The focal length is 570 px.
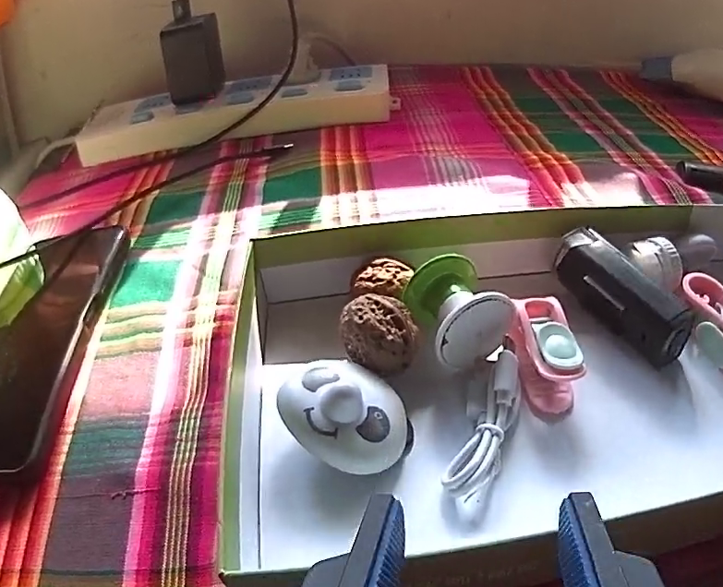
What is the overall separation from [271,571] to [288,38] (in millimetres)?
488

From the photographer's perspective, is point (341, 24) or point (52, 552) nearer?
point (52, 552)

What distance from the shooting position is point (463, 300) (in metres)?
0.202

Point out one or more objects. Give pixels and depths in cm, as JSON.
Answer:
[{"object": "white box", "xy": [666, 476], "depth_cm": 16.5}]

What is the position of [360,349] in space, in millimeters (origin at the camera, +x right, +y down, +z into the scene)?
(0, 20, 202)

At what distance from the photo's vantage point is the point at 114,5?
458 millimetres

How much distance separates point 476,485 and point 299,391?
0.211 ft

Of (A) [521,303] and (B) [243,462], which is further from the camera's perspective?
(A) [521,303]

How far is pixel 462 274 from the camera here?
21.9 centimetres

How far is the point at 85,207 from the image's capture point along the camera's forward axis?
1.202 ft

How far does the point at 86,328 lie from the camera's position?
9.86 inches

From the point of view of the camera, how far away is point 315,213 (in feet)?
1.028

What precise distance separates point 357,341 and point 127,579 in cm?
11.6

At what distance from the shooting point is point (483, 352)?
20.3 centimetres

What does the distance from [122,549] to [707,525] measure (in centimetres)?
18.9

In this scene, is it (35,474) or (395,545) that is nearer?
(395,545)

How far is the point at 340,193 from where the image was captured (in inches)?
12.97

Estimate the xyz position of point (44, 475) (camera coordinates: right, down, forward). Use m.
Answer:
(-0.131, 0.066, 0.195)
